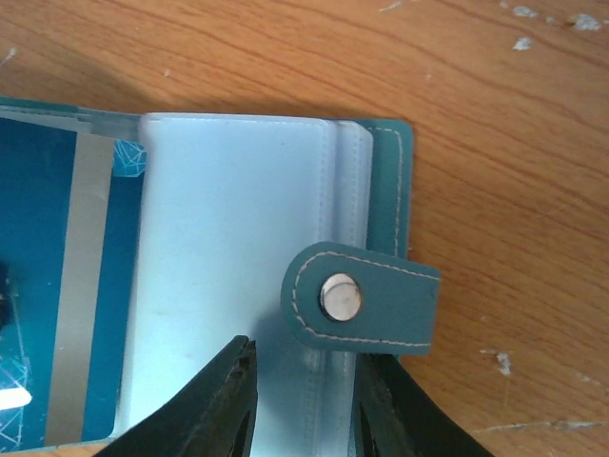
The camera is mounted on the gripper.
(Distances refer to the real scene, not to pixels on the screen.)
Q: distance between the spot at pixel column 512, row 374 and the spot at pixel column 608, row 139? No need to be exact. 69 mm
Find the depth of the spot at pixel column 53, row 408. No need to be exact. 96 mm
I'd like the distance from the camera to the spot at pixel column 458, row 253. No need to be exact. 104 mm
